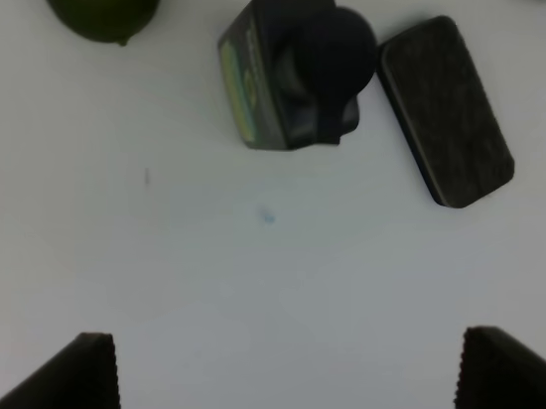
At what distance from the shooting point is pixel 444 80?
1.179ft

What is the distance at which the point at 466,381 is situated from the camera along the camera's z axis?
0.100 metres

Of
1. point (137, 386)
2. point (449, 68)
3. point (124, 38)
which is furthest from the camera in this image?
point (449, 68)

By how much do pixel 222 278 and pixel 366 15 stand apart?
17.8 cm

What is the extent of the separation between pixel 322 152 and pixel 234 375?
14.5 cm

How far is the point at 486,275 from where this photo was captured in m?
0.400

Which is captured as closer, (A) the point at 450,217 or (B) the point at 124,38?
(B) the point at 124,38

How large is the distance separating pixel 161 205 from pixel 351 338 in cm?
14.6

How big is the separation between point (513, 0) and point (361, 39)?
221 mm

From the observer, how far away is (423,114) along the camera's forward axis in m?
0.358

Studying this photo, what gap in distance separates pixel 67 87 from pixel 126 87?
0.100 ft

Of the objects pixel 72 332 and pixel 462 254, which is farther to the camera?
pixel 462 254

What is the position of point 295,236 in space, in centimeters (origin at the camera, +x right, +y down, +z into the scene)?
(1.4, 2.0, 36.3)

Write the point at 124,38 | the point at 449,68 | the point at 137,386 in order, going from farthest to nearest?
the point at 449,68 > the point at 124,38 > the point at 137,386

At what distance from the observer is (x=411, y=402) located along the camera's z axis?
39.9 cm

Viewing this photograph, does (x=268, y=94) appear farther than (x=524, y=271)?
No

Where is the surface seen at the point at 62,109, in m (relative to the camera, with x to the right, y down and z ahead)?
(-0.112, -0.050, 0.322)

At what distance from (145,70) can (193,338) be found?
0.155 metres

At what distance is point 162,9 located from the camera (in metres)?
0.330

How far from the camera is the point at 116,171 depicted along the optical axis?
0.333m

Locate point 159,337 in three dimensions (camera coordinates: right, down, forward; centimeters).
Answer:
(-6.6, 7.7, 35.0)

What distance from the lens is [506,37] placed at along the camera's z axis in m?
0.385

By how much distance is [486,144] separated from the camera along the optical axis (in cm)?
37.1
